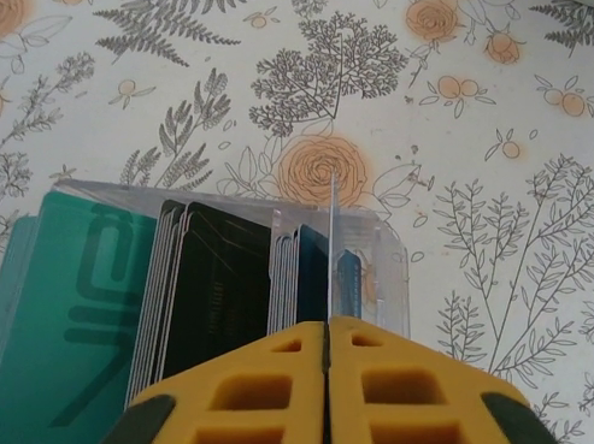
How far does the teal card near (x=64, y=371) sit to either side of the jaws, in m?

0.069 metres to the left

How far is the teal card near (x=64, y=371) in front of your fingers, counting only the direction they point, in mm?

about 18 millimetres

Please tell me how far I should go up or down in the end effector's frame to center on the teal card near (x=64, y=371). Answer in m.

0.029 metres down

